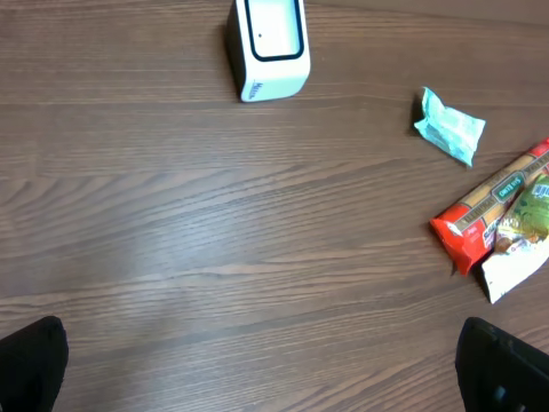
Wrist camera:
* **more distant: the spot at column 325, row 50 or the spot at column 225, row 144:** The spot at column 325, row 50.
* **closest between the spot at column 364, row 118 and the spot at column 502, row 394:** The spot at column 502, row 394.
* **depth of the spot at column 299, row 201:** 49.8 centimeters.
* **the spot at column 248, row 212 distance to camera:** 47.1 centimeters.
